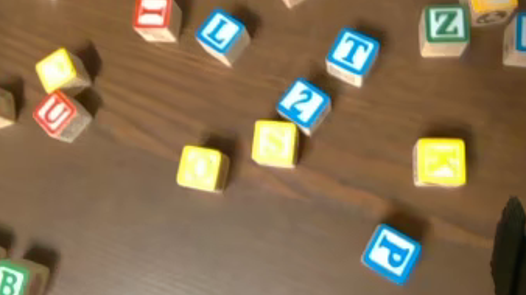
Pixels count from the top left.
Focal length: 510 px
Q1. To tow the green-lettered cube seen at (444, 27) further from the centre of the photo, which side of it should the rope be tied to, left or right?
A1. Right.

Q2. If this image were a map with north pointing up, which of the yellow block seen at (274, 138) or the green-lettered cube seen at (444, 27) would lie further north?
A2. The green-lettered cube.

